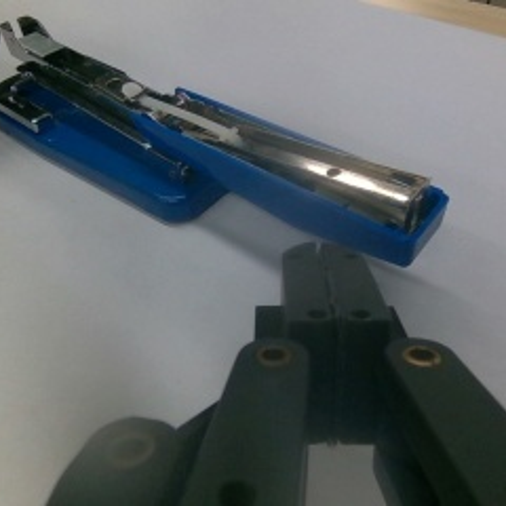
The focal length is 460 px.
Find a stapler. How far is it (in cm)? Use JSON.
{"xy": [171, 150], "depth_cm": 16.6}
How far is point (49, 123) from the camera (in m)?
0.20
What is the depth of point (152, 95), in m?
0.18
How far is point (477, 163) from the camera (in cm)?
19.1
